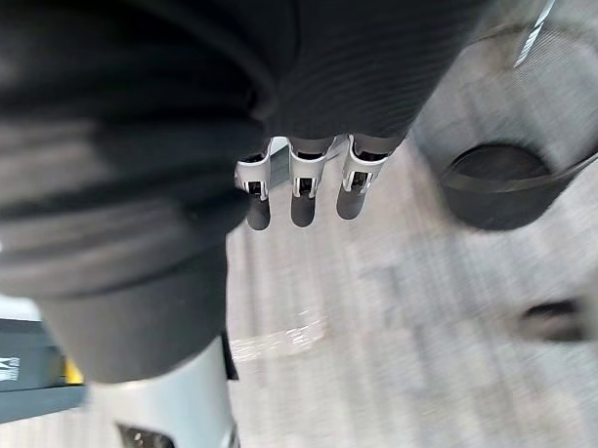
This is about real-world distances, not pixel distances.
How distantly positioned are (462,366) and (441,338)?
2.10 inches

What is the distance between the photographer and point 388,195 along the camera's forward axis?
2.175 ft

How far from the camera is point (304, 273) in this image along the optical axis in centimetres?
72.0

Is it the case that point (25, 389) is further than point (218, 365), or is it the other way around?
point (25, 389)

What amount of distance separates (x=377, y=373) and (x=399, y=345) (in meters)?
0.071

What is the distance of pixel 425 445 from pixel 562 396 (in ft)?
0.734

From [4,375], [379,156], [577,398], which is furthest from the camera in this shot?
[4,375]

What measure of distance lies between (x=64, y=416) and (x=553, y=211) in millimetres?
1699

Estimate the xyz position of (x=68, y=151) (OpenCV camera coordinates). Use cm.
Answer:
(-3.2, -1.0, 4.1)

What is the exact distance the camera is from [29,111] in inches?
1.48

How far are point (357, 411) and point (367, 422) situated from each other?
0.085 ft

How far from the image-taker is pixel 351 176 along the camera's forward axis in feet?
0.468

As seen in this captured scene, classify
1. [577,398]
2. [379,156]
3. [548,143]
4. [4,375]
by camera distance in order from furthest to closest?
[4,375] > [548,143] > [577,398] > [379,156]

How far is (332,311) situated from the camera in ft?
2.157

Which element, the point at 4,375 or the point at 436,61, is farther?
the point at 4,375

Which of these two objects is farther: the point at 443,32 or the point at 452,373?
the point at 452,373

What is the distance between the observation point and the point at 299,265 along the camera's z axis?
733 mm

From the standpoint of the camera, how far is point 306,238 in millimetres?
744

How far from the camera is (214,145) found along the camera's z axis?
0.175 feet

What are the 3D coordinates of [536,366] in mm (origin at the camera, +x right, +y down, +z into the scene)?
(368, 222, 460)

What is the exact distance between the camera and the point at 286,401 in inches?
25.83

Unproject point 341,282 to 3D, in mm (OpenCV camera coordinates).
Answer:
(96, 133, 665)

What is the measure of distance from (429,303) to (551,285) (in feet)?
0.601
